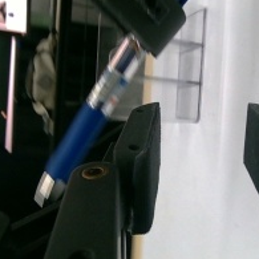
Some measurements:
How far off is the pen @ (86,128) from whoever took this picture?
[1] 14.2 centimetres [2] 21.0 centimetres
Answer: [1]
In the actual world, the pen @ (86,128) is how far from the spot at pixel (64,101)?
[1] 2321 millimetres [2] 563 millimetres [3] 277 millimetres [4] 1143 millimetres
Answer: [4]
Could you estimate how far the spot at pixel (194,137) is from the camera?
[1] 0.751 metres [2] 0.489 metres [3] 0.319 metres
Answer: [3]
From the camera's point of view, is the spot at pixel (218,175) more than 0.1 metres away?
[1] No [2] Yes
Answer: [2]
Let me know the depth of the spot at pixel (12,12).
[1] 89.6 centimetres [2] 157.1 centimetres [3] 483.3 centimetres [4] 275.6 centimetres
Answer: [2]
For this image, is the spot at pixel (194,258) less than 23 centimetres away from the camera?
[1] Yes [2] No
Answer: [2]
